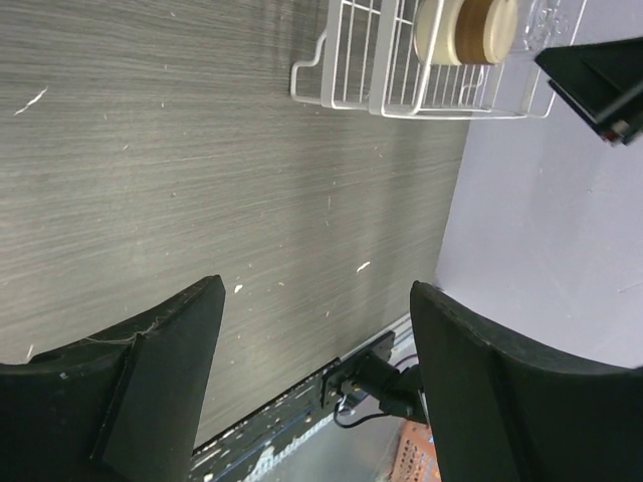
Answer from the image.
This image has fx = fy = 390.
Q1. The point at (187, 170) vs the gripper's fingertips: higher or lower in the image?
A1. In the image, the point at (187, 170) appears higher than the gripper's fingertips.

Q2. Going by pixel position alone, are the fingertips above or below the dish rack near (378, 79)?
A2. In the picture, the fingertips are below the dish rack near (378, 79).

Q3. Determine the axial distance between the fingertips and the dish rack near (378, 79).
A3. Roughly 8.4 in.

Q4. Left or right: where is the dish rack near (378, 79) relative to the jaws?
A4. Right, that's it.

